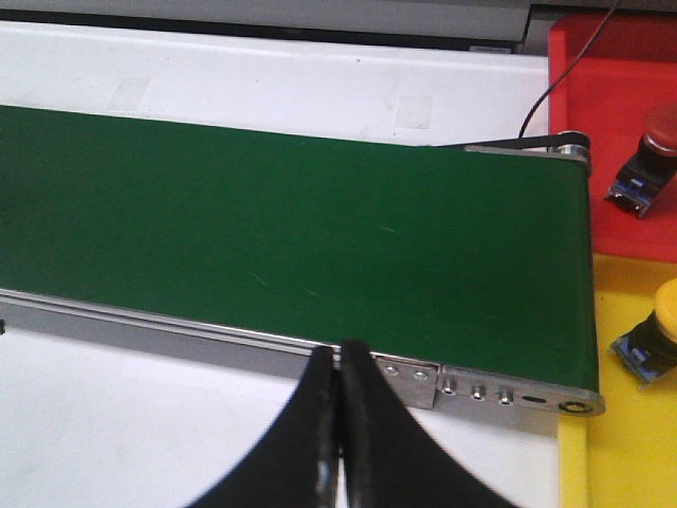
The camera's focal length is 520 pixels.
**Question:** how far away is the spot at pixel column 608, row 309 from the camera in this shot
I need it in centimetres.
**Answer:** Estimated at 34.4 cm.

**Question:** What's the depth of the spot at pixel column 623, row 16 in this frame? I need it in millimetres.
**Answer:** Roughly 438 mm.

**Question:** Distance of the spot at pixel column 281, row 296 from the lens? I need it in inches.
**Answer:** Depth: 11.6 in.

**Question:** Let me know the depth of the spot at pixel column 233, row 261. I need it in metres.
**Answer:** About 0.311 m.

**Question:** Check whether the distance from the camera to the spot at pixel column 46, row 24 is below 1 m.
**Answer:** yes

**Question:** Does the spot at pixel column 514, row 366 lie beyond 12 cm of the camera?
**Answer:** yes

